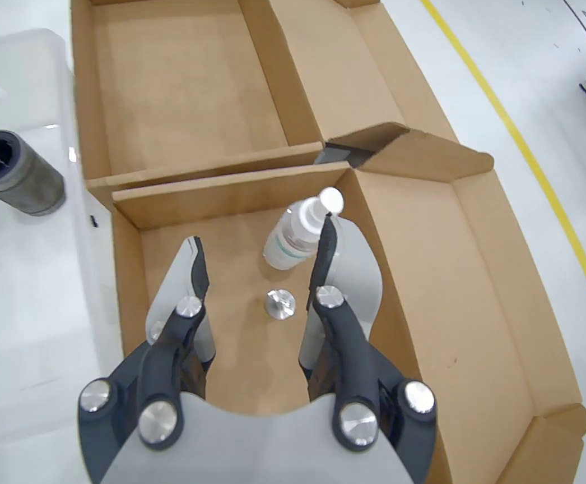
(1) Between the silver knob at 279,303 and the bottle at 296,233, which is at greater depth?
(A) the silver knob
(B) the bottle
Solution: A
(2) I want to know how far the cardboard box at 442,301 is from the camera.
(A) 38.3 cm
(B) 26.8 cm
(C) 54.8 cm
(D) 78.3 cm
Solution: B
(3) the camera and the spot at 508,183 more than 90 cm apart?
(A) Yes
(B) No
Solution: A
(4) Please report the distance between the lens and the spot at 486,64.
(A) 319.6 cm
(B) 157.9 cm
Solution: B
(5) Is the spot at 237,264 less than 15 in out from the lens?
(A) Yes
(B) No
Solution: A
